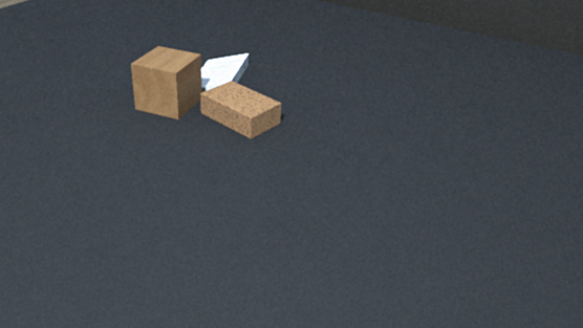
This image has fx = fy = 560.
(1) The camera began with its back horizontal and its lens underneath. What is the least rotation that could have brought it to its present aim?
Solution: 56 degrees.
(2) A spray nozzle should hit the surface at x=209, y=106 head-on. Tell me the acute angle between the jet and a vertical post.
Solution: 90 degrees.
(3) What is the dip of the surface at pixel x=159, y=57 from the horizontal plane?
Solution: 0 degrees.
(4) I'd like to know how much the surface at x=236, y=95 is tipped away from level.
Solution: 0 degrees.
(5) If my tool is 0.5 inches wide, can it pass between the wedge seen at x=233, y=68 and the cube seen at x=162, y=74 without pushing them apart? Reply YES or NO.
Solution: NO.
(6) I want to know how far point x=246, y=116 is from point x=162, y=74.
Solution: 3.7 inches.
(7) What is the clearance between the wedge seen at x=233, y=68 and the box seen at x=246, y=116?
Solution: 0.4 inches.
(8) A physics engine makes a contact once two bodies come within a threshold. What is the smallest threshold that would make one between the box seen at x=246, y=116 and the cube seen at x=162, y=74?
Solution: 0.6 inches.
